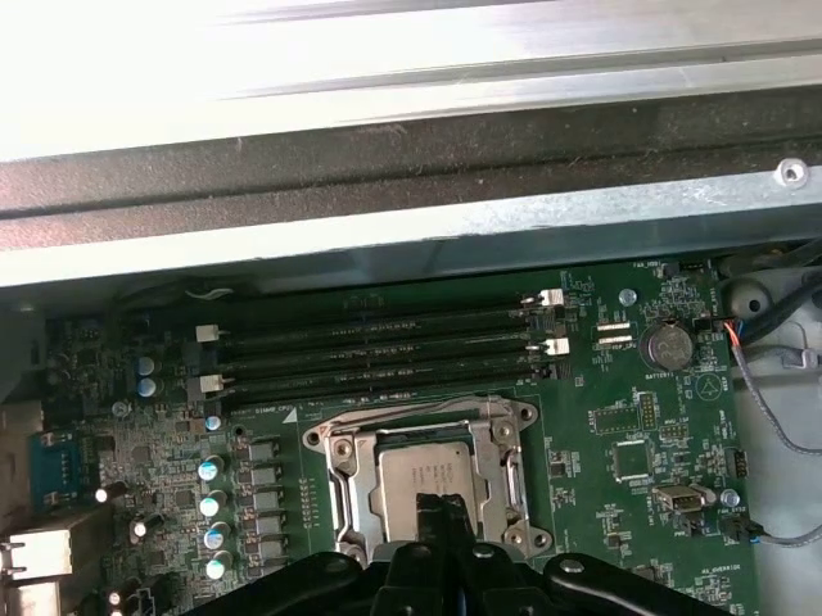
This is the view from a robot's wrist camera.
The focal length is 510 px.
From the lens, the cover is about 214mm away.
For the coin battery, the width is 22mm.
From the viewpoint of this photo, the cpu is 214mm away.
